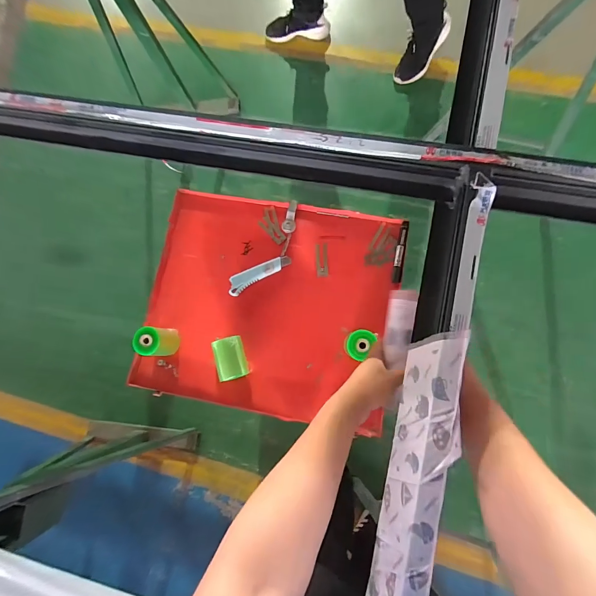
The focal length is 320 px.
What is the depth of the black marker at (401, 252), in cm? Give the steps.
Opposite edges: (404, 220), (395, 284)
Real span across the line of sight ≈ 14.3 cm
Span in the image = √((404 - 395)² + (284 - 220)²) = 65 px
Depth = focal length · real span / span in the image = 320 · 14.3 / 65 = 70.4 cm
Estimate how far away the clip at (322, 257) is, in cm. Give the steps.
Opposite edges: (321, 242), (322, 276)
Real span across the line of sight ≈ 7.8 cm
Span in the image = √((322 - 321)² + (276 - 242)²) = 34 px
Depth = focal length · real span / span in the image = 320 · 7.8 / 34 = 73.4 cm
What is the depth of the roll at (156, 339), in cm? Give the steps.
Opposite edges: (132, 339), (179, 345)
Real span across the line of sight ≈ 10.0 cm
Span in the image = √((179 - 132)² + (345 - 339)²) = 47 px
Depth = focal length · real span / span in the image = 320 · 10.0 / 47 = 68.1 cm
